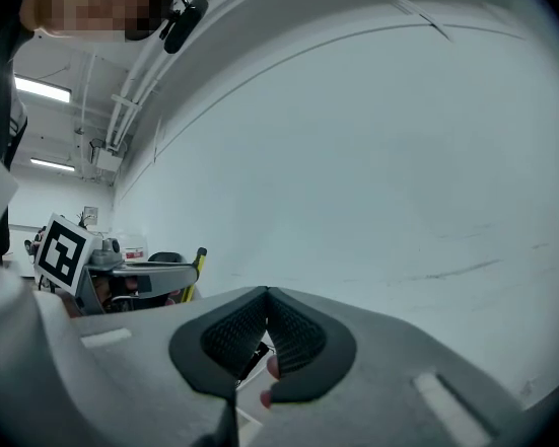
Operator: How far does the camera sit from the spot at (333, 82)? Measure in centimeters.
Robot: It's roughly 47.4 centimeters from the lens.
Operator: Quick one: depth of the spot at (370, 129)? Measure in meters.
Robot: The spot at (370, 129) sits about 0.422 meters away.
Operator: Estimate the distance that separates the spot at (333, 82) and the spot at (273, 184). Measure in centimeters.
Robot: Approximately 50.5 centimeters.
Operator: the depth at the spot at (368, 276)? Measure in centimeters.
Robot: 42.1 centimeters from the camera.
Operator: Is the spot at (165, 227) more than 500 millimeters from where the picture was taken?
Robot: yes
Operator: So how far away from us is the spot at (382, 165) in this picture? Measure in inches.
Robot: It's 16.2 inches away.
